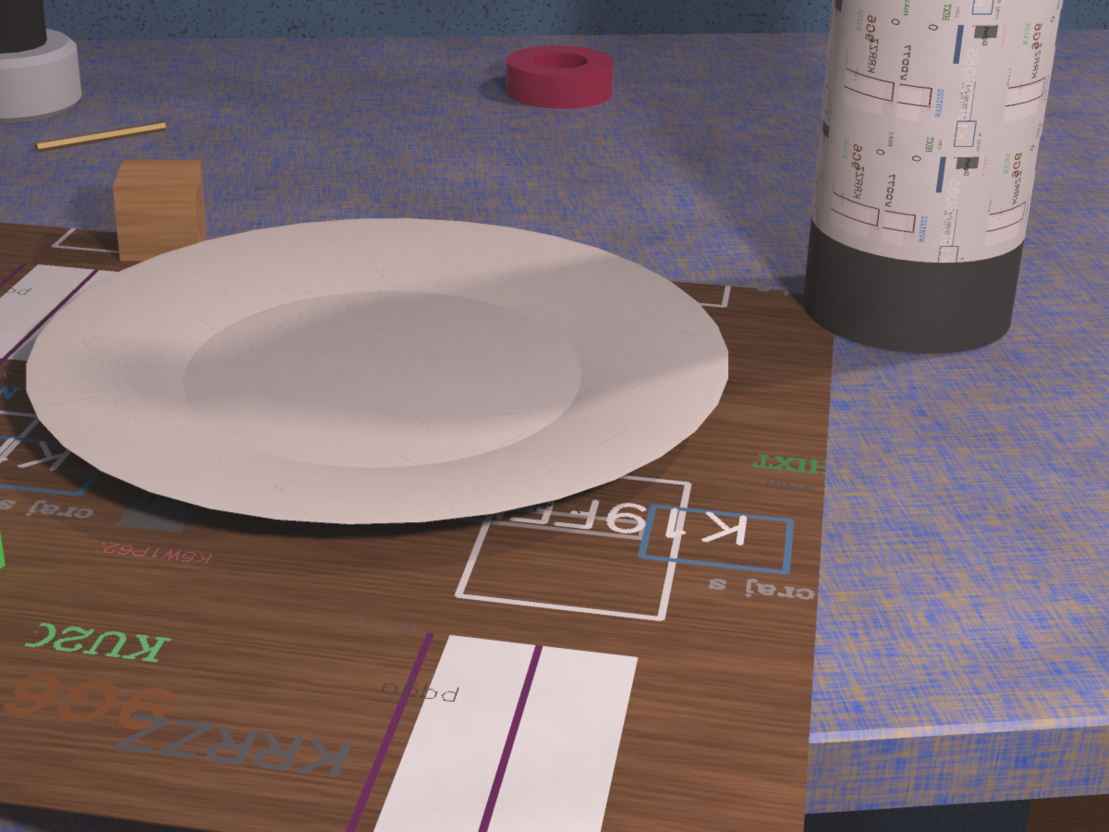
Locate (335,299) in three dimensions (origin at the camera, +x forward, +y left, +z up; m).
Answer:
(0.727, 0.092, 0.049)

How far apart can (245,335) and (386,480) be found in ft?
0.46

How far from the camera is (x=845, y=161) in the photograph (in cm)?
68.6

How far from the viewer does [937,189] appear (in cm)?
67.0

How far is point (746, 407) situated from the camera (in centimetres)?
65.7

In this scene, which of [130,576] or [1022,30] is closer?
[130,576]

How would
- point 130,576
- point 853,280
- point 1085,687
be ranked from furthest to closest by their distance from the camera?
point 853,280 → point 130,576 → point 1085,687

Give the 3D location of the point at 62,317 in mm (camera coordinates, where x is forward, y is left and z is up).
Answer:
(678, 193, 39)

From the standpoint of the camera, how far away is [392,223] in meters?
0.78

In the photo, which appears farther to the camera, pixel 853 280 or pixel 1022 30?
pixel 853 280

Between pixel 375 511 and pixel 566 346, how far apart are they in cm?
16.1

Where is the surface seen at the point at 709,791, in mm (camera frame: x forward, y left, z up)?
(460, -41, -100)

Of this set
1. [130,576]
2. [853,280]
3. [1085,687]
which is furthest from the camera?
[853,280]

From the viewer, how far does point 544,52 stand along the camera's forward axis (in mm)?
1012

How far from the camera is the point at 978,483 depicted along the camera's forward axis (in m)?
0.61

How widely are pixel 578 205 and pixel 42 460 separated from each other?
0.33 meters

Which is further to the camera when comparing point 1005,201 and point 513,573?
point 1005,201

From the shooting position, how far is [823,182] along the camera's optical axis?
2.310 feet

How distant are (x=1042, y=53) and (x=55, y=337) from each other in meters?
0.39

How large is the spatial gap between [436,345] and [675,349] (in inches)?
3.77

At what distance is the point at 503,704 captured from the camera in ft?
1.61

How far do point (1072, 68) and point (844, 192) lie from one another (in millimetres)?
453

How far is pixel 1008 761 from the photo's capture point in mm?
495
